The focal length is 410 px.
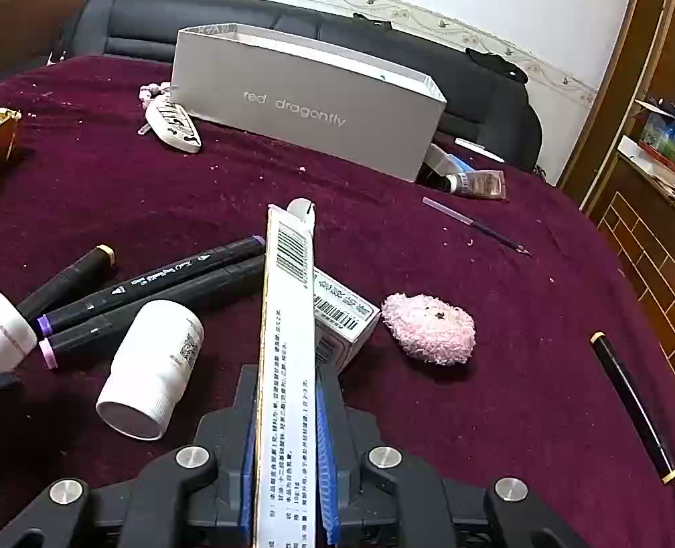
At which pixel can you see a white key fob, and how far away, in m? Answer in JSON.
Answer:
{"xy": [175, 126], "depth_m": 0.342}

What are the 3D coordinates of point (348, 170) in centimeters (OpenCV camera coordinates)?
(1.2, -10.2, 40.1)

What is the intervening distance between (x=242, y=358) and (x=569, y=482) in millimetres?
201

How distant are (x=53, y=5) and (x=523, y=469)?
188.3 centimetres

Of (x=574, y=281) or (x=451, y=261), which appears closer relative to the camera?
(x=451, y=261)

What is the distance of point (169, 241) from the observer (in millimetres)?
249

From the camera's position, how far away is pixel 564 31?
50.56 inches

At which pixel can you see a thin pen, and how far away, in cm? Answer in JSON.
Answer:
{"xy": [477, 227], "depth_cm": 39.3}

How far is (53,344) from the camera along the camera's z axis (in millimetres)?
151

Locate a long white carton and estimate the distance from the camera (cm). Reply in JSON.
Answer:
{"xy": [289, 371], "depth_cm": 10.4}

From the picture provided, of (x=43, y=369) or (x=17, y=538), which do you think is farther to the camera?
(x=43, y=369)

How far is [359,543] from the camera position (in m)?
0.068

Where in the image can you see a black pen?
(634,405)

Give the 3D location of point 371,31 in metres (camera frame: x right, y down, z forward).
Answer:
(0.144, -0.844, 1.264)

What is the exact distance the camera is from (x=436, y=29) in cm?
135.6

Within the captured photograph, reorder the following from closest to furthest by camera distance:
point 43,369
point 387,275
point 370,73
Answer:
point 43,369 < point 387,275 < point 370,73

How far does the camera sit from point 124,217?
0.254 meters

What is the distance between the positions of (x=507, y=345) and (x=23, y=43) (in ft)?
5.655

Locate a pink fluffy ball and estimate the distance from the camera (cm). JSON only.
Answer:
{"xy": [430, 329], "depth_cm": 21.7}

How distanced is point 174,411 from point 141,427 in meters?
0.023

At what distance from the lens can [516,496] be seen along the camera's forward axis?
6.8cm

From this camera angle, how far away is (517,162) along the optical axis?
1346mm
